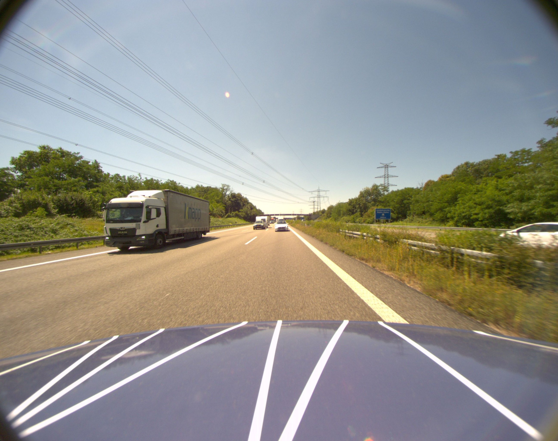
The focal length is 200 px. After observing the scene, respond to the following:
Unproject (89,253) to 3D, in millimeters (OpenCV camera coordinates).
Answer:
(-11179, 1826, 11515)

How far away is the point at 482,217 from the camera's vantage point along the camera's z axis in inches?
1117

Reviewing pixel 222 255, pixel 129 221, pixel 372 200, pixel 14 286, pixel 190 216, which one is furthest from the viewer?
pixel 372 200

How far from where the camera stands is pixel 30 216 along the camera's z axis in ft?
60.4

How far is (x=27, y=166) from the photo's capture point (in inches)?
1521

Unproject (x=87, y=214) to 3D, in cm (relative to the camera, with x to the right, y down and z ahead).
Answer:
(-2260, -96, 2296)

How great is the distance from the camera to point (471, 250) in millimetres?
4267

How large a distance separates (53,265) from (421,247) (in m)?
14.3

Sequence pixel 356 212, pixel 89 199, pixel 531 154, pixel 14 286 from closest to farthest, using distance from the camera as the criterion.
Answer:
pixel 14 286
pixel 89 199
pixel 531 154
pixel 356 212

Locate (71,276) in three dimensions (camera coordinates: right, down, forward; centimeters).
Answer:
(-689, 178, 647)

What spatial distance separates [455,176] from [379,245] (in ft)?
222

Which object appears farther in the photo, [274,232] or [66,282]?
[274,232]

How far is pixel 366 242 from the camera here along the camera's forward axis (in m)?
8.02

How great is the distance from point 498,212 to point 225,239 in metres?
36.8

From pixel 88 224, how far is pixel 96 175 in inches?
1239

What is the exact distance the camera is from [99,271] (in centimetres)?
701

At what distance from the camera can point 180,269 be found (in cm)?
709

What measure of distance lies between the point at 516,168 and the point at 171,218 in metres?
62.4

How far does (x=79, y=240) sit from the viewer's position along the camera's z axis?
13076 mm

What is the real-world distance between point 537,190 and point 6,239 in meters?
47.8

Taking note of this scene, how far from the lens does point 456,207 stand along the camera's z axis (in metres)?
34.5

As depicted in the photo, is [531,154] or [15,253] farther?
[531,154]

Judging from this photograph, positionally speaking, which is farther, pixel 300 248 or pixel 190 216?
pixel 190 216
